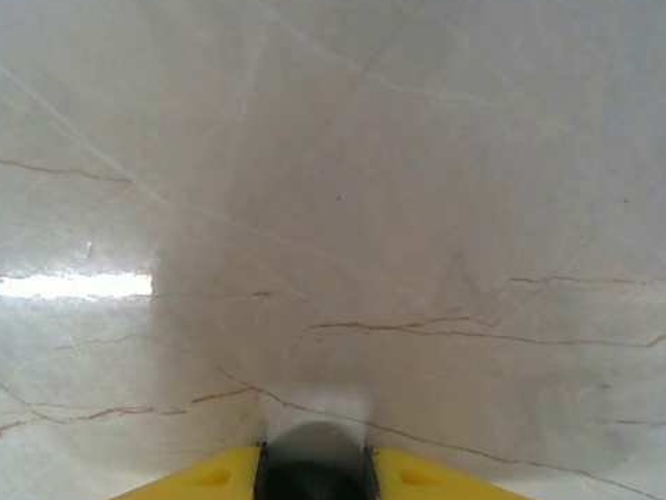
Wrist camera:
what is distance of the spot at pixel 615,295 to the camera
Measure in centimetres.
7.7 cm

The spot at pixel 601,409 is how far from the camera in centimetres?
8.6 cm

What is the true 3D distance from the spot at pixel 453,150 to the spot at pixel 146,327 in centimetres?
4.9 cm

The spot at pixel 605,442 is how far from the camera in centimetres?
9.0 cm

